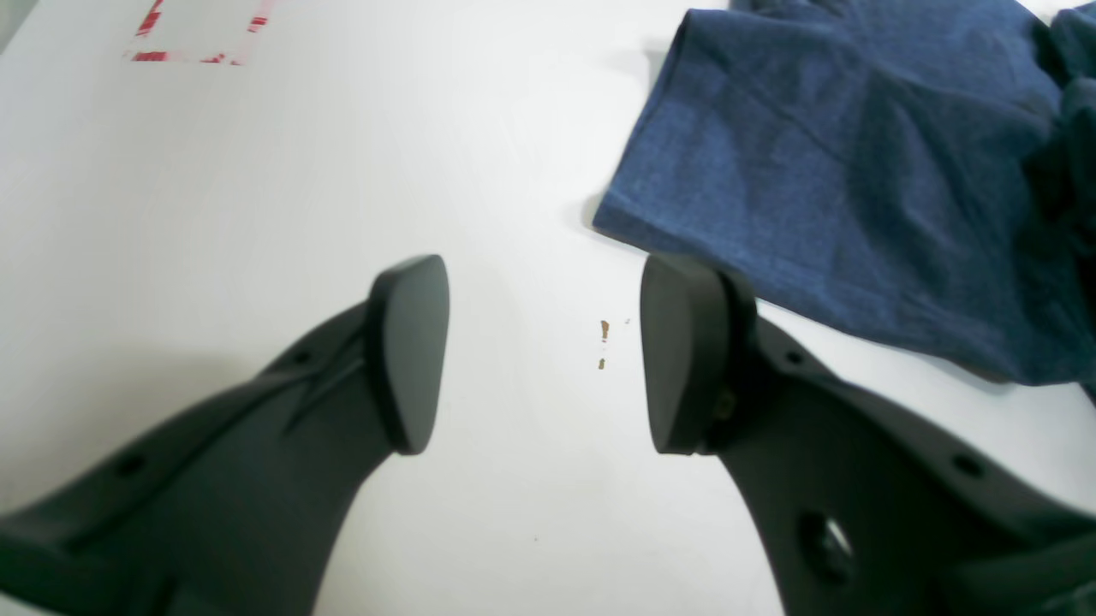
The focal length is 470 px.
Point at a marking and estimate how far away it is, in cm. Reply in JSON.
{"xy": [200, 31], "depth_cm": 29.6}
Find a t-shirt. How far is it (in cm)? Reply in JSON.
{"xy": [857, 154], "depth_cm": 24.0}
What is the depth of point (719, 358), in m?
0.081
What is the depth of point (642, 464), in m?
0.189
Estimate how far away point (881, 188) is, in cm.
23.4
